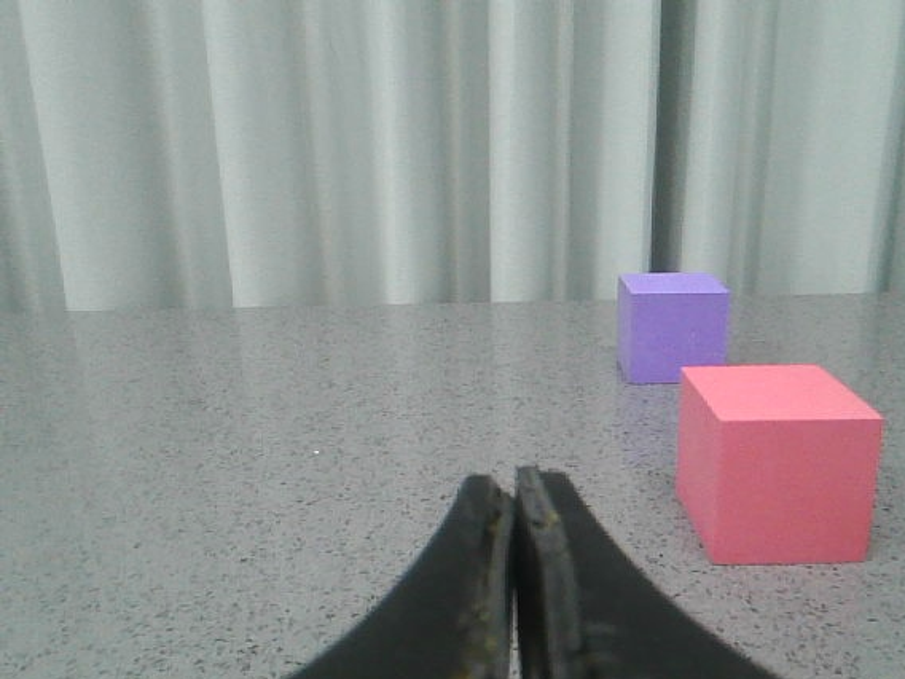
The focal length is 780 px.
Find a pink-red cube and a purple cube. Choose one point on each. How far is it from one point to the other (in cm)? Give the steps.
Pink-red cube: at (781, 445), depth ≈ 28.7 cm
Purple cube: at (671, 314), depth ≈ 48.4 cm
Offset across the image ≈ 5.6 cm
Depth offset = 48.4 − 28.7 = 19.7 cm
Total distance = √(offset across the image² + depth offset²) = √(5.6² + 19.7²) = 20.5 cm
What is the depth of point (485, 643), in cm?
7.2
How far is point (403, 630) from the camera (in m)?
0.074
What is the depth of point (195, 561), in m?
0.311
